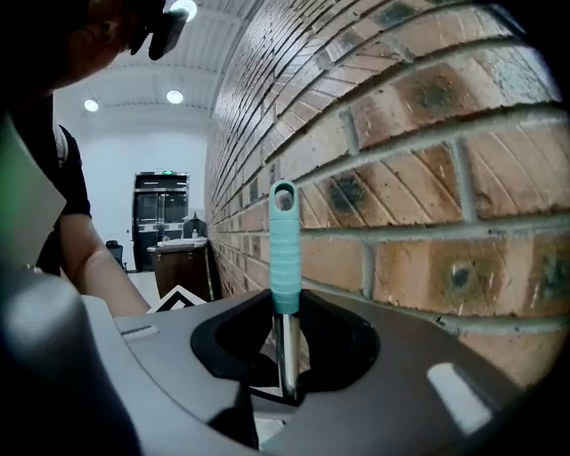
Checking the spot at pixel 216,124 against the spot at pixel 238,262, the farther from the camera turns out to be the spot at pixel 216,124.
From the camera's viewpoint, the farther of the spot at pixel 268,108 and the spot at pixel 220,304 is the spot at pixel 268,108.
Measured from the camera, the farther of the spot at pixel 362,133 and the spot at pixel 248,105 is the spot at pixel 248,105.
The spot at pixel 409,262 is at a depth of 7.0 cm.
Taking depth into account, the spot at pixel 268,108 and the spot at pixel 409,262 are 32.7 cm apart.
